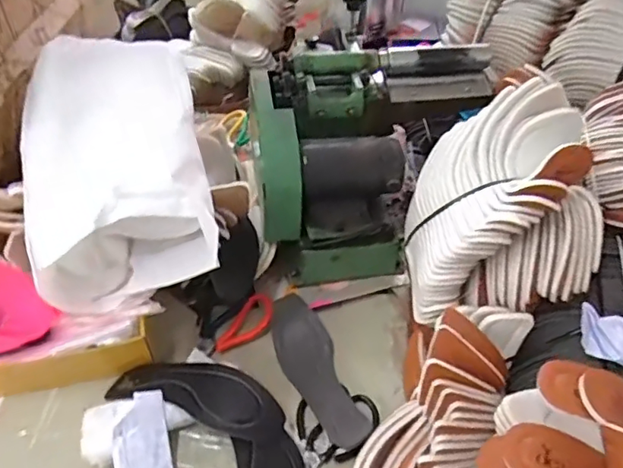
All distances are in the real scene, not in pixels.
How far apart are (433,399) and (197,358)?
328mm

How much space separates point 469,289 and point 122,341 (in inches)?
17.23

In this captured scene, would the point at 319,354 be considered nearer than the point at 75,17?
Yes

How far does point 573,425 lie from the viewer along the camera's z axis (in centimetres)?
48.1

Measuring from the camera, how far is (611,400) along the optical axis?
0.429 metres

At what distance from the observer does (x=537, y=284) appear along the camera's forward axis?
0.598 m

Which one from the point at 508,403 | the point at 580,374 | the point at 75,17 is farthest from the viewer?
the point at 75,17

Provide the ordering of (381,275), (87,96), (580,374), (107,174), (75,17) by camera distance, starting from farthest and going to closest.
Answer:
1. (75,17)
2. (381,275)
3. (87,96)
4. (107,174)
5. (580,374)

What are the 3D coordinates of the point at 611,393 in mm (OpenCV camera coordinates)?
(243, 129, 435)

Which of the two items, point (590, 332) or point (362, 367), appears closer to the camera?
point (590, 332)

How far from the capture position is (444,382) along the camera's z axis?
0.518 metres

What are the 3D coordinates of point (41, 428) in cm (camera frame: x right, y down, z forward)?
(-34.6, 24.9, 69.0)

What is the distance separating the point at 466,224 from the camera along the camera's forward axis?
642 mm

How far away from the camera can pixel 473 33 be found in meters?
0.967

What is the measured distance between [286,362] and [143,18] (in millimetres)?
1292

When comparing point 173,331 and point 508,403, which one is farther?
point 173,331

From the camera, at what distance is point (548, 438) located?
0.467 meters

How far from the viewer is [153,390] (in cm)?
64.9

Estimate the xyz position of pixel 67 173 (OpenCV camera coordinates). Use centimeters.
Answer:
(-27.5, -6.8, 60.6)

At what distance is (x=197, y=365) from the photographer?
696mm

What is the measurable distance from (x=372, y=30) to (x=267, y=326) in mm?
1647

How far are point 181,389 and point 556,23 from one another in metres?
0.795

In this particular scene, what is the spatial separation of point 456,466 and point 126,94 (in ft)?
1.862
